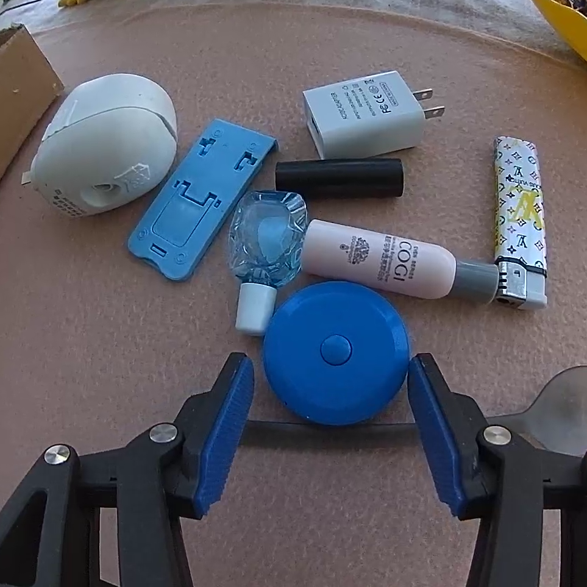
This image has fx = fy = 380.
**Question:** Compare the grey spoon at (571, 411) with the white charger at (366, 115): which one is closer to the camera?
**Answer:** The grey spoon.

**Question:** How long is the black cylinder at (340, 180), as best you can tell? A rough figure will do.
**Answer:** 5 cm.

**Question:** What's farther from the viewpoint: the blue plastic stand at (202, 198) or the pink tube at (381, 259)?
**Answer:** The blue plastic stand.

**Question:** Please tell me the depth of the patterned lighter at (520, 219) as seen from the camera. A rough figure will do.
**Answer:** 14 cm.

